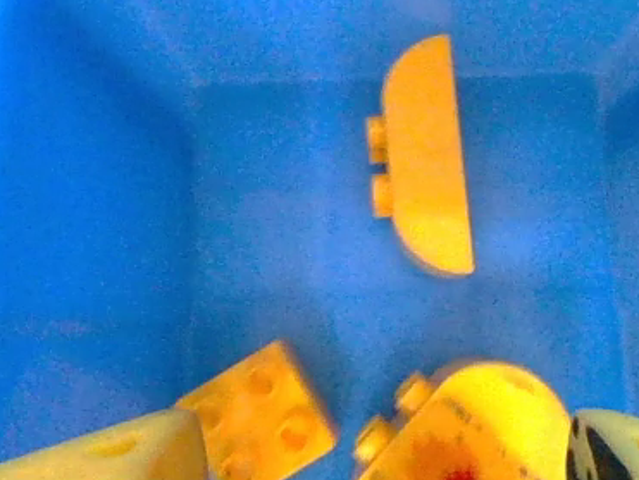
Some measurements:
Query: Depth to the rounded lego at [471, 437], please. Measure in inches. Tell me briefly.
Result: Measured from the camera, the rounded lego at [471, 437] is 6.4 inches away.
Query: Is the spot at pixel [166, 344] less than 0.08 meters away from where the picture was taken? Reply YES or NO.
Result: NO
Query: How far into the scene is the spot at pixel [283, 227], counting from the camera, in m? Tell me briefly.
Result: From the viewpoint of this photo, the spot at pixel [283, 227] is 0.205 meters away.
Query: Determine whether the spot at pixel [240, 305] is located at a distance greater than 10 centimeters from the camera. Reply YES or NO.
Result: YES
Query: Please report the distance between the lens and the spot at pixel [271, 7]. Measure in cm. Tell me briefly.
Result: The spot at pixel [271, 7] has a depth from the camera of 15.9 centimeters.
